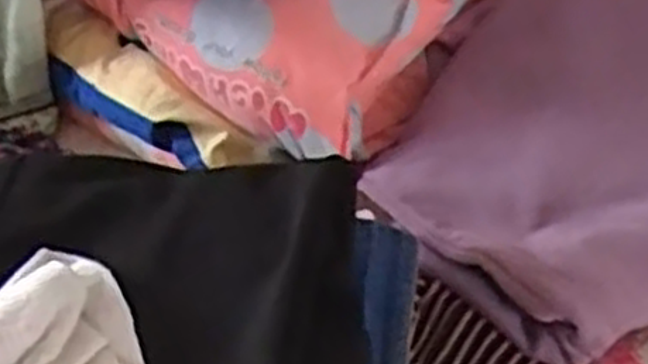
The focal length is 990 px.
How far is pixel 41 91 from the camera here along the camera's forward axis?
762 millimetres

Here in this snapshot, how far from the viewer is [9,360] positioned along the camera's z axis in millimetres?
473

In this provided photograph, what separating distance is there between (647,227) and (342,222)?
0.216m

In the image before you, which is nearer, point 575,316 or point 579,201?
point 575,316

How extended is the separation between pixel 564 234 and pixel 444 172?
0.088m

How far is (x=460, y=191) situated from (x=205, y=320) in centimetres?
21.4

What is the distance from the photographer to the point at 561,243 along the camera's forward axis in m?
0.603

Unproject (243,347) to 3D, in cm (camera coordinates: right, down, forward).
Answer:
(-3.8, 8.0, 48.5)

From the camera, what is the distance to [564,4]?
27.16 inches

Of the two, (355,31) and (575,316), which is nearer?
(575,316)

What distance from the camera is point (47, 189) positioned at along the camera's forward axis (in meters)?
0.550

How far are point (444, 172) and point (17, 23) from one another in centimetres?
31.8

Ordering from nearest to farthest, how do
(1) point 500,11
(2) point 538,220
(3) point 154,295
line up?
(3) point 154,295 → (2) point 538,220 → (1) point 500,11

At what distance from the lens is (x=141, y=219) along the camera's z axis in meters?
0.536

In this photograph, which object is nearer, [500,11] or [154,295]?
[154,295]

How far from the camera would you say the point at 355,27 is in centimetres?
66.1

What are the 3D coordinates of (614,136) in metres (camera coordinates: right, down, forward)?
(0.194, -0.030, 0.646)

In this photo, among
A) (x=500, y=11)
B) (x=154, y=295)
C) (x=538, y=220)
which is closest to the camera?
(x=154, y=295)

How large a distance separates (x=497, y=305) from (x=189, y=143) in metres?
0.240

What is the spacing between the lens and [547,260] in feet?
1.914

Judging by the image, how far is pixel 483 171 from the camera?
64.6 cm

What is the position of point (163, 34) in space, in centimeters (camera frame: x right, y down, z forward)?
(-10.9, -10.0, 68.6)

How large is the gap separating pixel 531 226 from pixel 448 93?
0.116m
